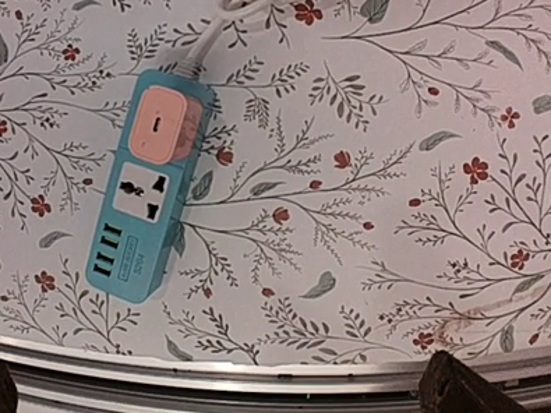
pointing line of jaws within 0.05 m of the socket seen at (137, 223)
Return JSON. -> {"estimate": false}
